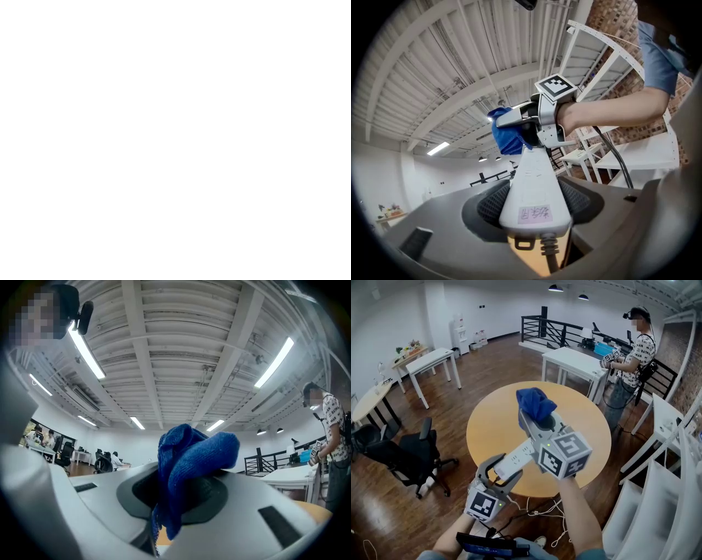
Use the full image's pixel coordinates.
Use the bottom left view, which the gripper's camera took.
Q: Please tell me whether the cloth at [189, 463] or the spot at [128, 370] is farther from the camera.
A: The spot at [128, 370]
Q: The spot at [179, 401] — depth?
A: Approx. 266.2 centimetres
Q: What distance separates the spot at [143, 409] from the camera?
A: Approx. 317.6 centimetres
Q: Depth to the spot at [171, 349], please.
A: Approx. 124.2 centimetres
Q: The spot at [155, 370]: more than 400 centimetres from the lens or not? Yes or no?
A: No
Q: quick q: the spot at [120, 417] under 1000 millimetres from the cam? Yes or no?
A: No
